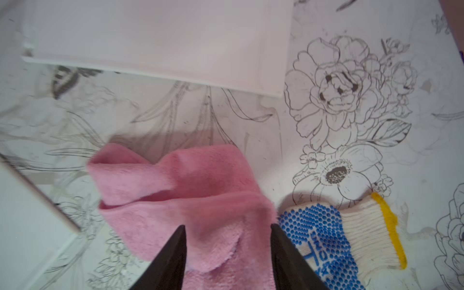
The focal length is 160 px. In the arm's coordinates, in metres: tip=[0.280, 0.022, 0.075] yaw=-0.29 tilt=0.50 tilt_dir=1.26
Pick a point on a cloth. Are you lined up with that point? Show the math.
Cloth: at (188, 180)
Where the gripper would land: (228, 199)
Offset right in the image ≈ -0.035 m
Offset up in the image ≈ 0.022 m
Image right, in the arm's axes = (cos(yaw), sin(yaw)) = (cos(-0.29), sin(-0.29)) = (0.958, -0.286)
Image up, in the arm's axes = (-sin(yaw), cos(yaw)) = (0.286, 0.958)
Move = offset right × image right + offset up × image up = -0.035 × (0.958, -0.286) + 0.022 × (0.286, 0.958) = (-0.027, 0.031) m
New position = tip + move = (0.280, 0.022) + (-0.027, 0.031) = (0.253, 0.053) m
Length of the move = √((-0.027)² + 0.031²) = 0.041 m
Lined up (within 0.02 m)? 0.041 ≥ 0.02, so no
